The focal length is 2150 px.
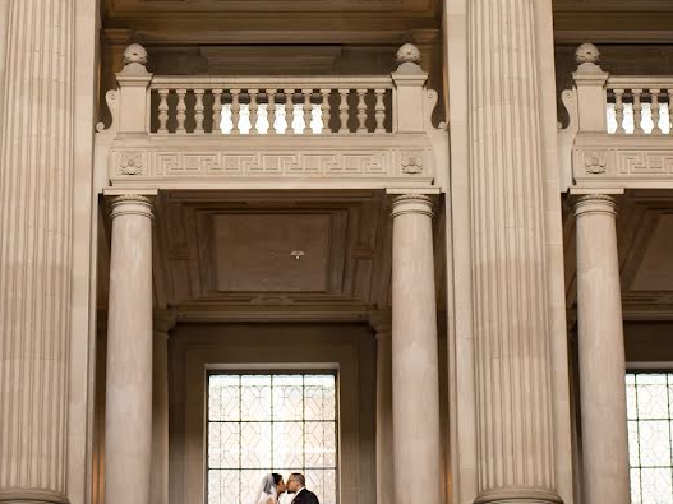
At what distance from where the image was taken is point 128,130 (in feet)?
70.2

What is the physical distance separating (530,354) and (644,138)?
2.94 metres

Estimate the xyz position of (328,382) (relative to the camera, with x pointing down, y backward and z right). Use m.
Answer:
(1.59, -26.28, -0.09)

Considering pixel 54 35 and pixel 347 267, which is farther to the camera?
pixel 347 267

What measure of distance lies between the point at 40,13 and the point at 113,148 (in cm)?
150

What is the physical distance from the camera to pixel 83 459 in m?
19.8

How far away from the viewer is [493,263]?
20165 millimetres

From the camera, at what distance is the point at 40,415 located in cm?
1953

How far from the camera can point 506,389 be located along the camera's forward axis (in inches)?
776

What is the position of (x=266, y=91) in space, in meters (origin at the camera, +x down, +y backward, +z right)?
(-1.66, -22.16, -0.72)

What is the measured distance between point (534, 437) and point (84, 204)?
484 centimetres

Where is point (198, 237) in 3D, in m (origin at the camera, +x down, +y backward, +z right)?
(-0.16, -23.79, -1.53)

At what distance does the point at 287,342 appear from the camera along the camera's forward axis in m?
26.1

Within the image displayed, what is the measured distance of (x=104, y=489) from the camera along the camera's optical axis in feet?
73.2

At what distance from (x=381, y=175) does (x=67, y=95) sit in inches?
125

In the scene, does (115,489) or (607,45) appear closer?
(115,489)

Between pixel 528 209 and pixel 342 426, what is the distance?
6.15 m

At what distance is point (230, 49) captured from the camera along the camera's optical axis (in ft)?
83.9

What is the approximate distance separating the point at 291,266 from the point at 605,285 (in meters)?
5.08

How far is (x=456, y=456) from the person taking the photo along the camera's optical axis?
19991 millimetres

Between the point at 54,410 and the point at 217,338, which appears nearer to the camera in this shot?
the point at 54,410
